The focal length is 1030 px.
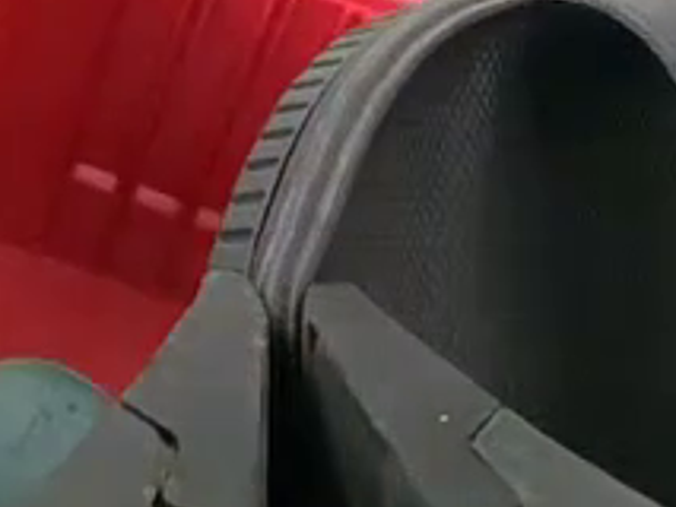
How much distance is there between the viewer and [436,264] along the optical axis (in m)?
0.149

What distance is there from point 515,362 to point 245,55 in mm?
314

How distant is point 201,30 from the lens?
1.437 ft

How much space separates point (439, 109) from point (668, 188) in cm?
3.4

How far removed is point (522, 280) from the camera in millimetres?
156

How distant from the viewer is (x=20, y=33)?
0.409m

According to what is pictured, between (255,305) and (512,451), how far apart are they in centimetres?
3.4

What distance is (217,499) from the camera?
0.206ft

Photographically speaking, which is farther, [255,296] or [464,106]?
[464,106]

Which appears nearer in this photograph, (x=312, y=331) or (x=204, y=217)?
(x=312, y=331)

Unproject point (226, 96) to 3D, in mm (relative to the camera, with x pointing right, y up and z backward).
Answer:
(-51, 71, -457)

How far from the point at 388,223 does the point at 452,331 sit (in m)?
0.020

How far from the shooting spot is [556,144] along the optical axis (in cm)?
15.3

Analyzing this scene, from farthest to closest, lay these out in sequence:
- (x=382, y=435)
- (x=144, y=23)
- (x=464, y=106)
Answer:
(x=144, y=23) → (x=464, y=106) → (x=382, y=435)

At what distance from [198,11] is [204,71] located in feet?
0.094

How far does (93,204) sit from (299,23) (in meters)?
0.136

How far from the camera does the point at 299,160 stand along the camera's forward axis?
0.375 ft

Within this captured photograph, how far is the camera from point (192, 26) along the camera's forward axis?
0.437 m

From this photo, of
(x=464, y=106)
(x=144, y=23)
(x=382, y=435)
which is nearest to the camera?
(x=382, y=435)

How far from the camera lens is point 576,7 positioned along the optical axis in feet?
0.465

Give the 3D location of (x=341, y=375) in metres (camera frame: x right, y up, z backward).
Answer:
(0.000, -0.009, -0.084)

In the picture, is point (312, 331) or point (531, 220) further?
point (531, 220)

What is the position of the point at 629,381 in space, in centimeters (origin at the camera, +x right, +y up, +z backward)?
(4.1, -1.8, -15.5)
